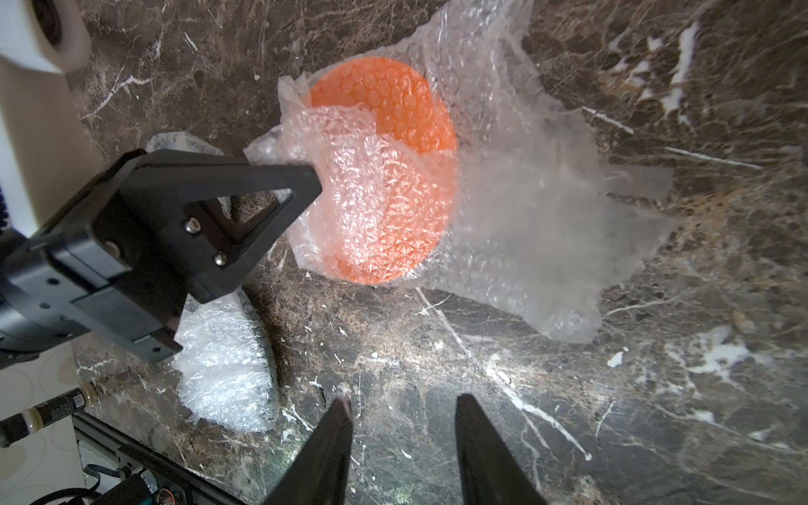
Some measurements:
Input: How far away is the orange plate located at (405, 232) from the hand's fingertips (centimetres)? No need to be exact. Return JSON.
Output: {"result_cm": 11}
